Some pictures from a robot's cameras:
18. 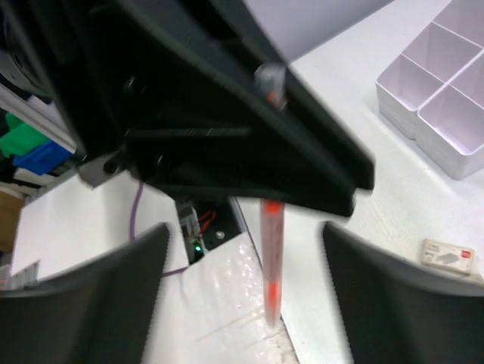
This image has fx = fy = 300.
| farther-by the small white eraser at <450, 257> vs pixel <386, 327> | 28.2 cm |
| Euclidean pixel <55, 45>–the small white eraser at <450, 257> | 43.5 cm |
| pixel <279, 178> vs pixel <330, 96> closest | pixel <279, 178> |
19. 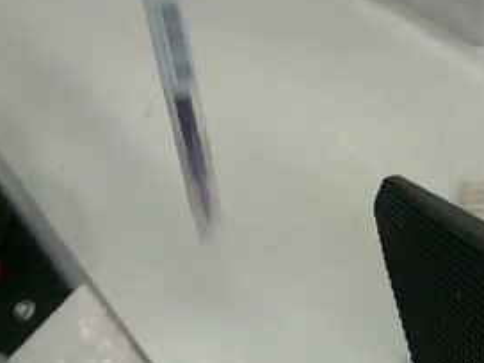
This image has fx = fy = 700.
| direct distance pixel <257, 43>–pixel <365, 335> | 22.9 cm |
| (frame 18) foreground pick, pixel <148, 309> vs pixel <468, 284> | pixel <468, 284> |
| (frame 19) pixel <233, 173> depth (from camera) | 50.8 cm |
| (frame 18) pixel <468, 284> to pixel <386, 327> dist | 2.4 cm |
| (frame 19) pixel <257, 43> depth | 54.0 cm |
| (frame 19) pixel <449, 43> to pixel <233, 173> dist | 17.6 cm |
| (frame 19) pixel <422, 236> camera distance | 12.9 cm |
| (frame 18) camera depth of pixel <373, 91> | 55.2 cm |
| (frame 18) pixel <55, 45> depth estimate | 8.9 cm |
